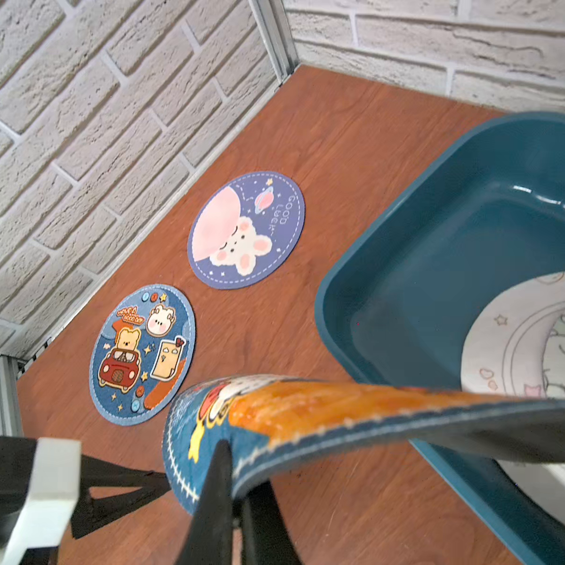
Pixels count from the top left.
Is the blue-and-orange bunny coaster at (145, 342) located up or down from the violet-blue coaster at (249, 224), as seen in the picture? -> down
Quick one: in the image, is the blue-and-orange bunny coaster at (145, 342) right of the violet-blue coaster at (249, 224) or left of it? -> left
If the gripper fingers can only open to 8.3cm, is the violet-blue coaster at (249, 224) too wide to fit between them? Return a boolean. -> true
